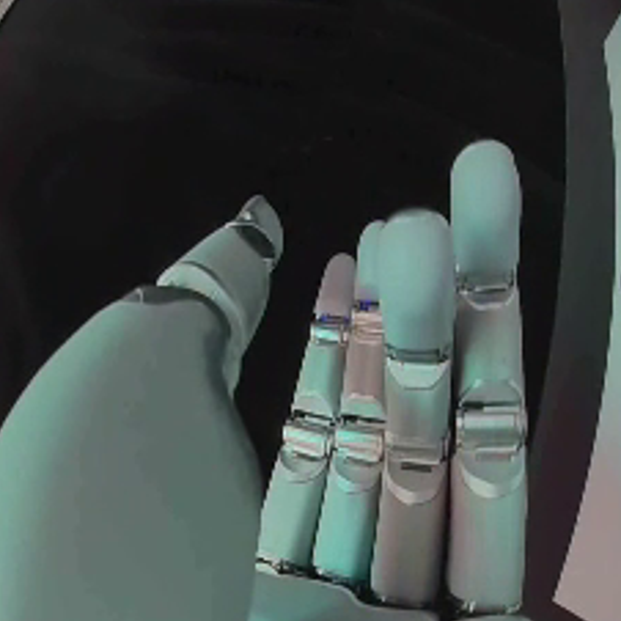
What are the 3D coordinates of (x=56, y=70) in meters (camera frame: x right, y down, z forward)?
(-0.641, -0.536, 0.768)

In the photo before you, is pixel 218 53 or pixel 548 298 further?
pixel 218 53

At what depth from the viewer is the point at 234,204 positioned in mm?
623

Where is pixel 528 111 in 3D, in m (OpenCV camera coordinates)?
(0.429, -0.309, 0.639)

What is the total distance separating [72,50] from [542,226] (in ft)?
3.668

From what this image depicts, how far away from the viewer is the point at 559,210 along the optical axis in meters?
0.599

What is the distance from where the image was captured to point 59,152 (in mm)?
693

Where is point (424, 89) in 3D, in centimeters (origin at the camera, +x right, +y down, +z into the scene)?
(22.2, -33.1, 65.9)

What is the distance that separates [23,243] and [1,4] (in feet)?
3.225

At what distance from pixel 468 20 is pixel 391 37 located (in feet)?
0.608

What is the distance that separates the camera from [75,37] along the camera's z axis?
79.4cm

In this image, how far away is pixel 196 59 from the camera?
71.5 cm

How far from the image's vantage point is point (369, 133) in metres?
0.640

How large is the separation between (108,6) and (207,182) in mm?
628

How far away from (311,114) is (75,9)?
32.07 inches

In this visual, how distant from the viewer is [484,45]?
0.682 metres

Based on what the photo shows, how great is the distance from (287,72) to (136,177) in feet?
1.100

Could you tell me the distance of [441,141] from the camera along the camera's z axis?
2.067 ft

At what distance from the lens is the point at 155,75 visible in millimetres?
715

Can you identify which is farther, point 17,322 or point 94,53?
point 94,53
